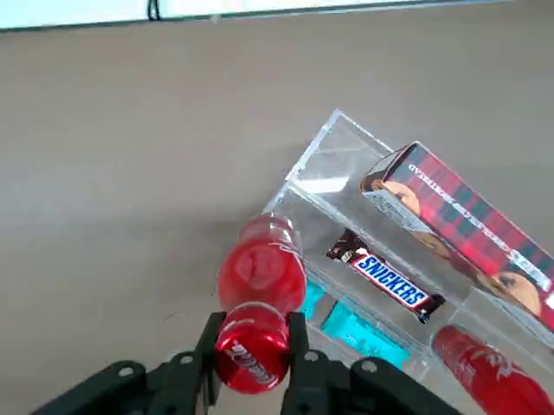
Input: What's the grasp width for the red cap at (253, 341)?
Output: 2.5 centimeters
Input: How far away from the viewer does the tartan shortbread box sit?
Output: 23.6 centimeters
